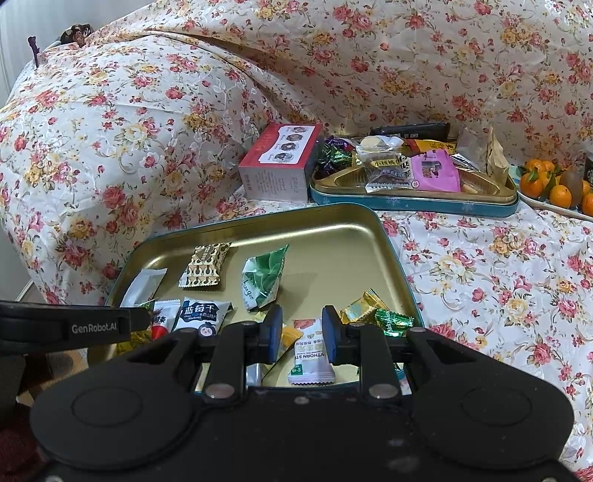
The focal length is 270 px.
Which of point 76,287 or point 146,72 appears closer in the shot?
point 76,287

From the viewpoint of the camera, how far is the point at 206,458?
0.036 metres

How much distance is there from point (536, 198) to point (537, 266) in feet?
0.462

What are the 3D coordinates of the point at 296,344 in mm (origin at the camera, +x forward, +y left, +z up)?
(219, 0, -85)

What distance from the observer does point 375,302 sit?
23.3 centimetres

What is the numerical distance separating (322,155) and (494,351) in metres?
0.345

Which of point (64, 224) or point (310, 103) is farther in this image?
point (310, 103)

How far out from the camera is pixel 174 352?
71mm

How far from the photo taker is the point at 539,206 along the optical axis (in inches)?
11.30

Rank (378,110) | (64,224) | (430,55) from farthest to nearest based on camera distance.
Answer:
(378,110) → (430,55) → (64,224)

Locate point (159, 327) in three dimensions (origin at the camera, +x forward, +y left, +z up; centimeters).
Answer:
(24.4, 13.7, -8.6)

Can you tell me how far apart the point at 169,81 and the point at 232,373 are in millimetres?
414

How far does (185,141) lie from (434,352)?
0.359 metres

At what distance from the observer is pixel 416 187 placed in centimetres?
33.3

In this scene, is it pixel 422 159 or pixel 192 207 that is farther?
pixel 192 207

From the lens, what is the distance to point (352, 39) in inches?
13.14

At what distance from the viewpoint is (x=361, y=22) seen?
30.8 centimetres

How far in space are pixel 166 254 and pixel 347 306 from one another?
0.806 feet

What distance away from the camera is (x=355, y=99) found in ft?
1.473

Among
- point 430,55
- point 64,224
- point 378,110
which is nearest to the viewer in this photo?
point 64,224

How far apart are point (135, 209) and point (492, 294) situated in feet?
1.329

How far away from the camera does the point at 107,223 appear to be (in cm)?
26.1

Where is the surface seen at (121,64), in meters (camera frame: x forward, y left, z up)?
(0.300, 0.273, 0.272)
